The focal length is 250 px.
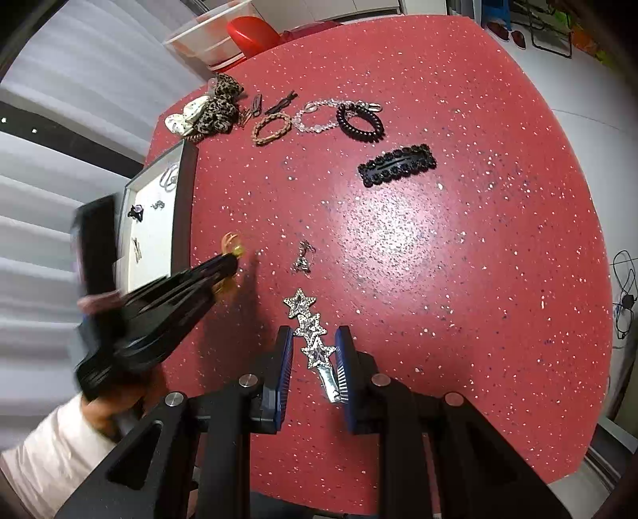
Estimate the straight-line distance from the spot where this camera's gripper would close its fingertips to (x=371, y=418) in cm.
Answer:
6.8

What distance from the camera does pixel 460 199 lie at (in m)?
0.198

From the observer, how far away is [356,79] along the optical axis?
25.5 centimetres

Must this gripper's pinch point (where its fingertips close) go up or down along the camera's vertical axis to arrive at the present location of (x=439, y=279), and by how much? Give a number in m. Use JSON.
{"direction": "up", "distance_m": 0.030}

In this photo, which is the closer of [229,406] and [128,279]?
[229,406]

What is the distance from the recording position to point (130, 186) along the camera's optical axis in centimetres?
39.1

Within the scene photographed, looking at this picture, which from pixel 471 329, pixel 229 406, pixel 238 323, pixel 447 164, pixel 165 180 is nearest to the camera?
pixel 229 406

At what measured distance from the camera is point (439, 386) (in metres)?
0.186

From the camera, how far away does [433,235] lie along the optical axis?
0.675 feet

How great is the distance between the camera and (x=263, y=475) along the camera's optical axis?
237 millimetres

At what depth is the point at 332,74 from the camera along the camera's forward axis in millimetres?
271

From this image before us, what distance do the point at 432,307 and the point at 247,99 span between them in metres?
0.405

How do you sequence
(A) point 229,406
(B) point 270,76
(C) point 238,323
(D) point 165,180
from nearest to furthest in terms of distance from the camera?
(A) point 229,406, (C) point 238,323, (B) point 270,76, (D) point 165,180

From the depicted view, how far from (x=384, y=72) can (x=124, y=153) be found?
77.0 centimetres

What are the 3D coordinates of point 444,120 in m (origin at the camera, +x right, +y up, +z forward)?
(0.149, 0.171, 0.208)

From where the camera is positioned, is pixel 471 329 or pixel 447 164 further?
pixel 447 164

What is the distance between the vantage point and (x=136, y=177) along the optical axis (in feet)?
1.234

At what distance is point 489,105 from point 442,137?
9.8cm

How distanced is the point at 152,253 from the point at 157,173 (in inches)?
6.39

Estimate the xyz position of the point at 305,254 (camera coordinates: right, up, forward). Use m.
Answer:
(-0.007, 0.018, 0.251)

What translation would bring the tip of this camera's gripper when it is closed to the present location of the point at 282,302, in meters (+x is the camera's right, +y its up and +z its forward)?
(-0.032, 0.006, 0.125)

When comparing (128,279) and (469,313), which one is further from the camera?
(128,279)

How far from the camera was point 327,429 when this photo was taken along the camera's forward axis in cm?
21.9

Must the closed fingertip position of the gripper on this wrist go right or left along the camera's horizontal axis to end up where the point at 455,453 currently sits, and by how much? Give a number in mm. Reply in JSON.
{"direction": "right", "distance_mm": 36}

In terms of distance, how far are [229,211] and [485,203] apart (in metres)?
0.296

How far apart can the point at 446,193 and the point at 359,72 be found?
0.219 m

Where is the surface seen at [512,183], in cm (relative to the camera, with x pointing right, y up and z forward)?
(20.5, 9.1, 17.6)
